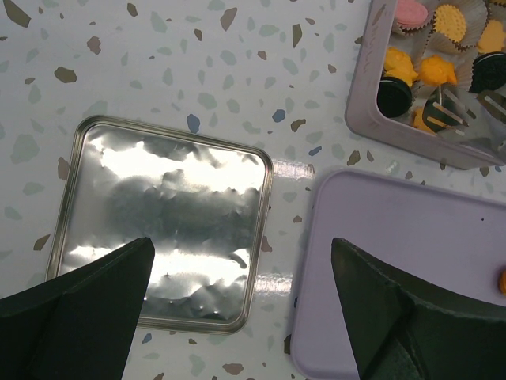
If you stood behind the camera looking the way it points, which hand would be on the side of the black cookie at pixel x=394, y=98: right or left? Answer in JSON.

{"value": "right"}

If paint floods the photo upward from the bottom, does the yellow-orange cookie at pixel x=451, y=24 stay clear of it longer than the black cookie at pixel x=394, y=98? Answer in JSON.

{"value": "yes"}

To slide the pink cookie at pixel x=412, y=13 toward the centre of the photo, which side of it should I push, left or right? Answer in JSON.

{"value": "right"}

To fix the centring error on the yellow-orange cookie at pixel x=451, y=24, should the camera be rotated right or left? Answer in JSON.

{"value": "right"}

